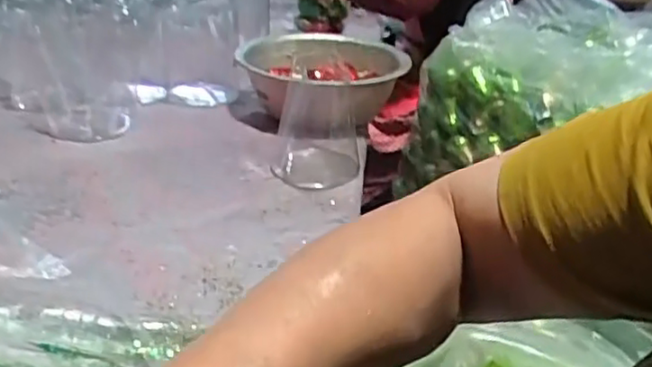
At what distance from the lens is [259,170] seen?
3.044ft

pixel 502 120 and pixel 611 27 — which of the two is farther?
pixel 611 27

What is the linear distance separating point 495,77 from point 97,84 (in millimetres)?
706

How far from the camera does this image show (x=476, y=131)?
1.00 metres

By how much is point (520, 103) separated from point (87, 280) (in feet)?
2.04

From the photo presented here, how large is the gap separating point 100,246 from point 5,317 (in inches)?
5.05

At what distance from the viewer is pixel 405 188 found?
46.52 inches

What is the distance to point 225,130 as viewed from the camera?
3.447ft

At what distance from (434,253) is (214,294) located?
0.41 m

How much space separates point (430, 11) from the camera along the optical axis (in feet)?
4.84

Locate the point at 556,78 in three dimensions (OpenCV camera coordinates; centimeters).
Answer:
(33.6, -15.3, 95.9)

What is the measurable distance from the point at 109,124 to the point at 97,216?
0.970ft

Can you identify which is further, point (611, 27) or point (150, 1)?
point (150, 1)

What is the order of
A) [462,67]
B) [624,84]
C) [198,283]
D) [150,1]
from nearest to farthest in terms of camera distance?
[198,283] < [624,84] < [462,67] < [150,1]

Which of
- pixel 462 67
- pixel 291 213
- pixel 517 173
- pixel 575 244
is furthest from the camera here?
pixel 462 67

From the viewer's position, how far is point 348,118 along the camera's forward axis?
1.13 m

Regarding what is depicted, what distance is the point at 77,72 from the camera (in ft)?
3.96

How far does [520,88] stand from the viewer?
988mm

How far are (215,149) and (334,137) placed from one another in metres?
0.19

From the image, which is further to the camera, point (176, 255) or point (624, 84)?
point (624, 84)

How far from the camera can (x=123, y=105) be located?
1119mm

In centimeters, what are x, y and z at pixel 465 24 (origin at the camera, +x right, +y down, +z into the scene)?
(22.7, -25.9, 107.5)

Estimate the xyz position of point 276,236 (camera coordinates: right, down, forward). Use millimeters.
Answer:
(-58, 61, 769)
